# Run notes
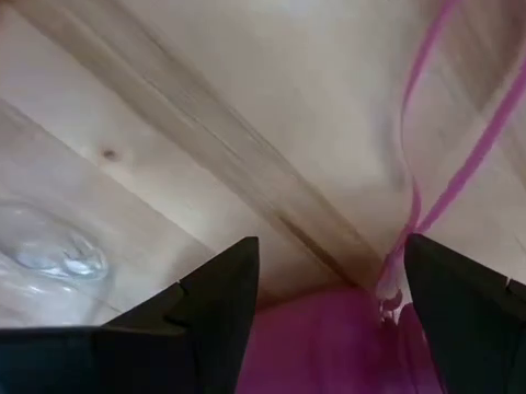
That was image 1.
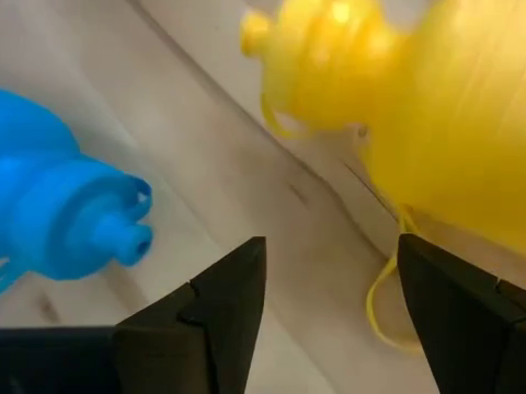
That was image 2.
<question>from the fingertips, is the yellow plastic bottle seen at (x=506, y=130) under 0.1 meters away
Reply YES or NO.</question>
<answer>YES.</answer>
